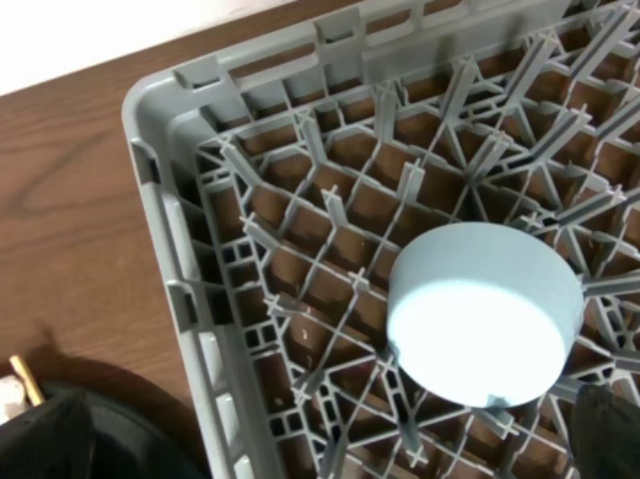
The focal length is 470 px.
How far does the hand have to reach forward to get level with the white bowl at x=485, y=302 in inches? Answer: 5.6
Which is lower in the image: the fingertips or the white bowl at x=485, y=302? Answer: the fingertips
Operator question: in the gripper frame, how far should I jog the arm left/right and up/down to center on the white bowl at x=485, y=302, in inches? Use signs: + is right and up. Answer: [+3.2, -2.1]
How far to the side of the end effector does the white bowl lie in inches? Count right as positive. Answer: +3.2
